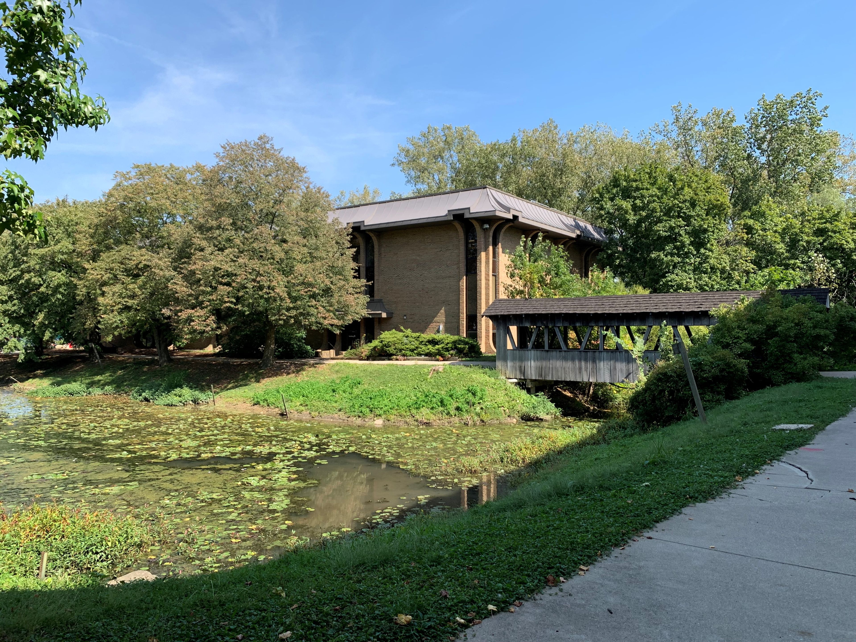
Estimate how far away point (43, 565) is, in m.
6.879
